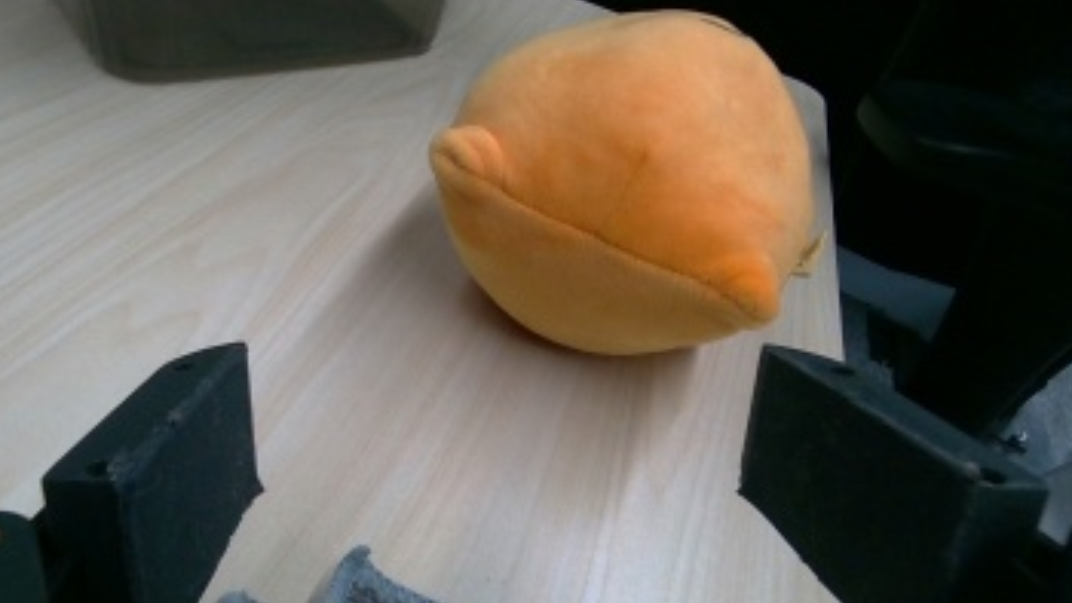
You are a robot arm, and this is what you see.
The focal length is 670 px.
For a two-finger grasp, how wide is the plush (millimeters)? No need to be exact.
121
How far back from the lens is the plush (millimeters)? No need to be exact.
187
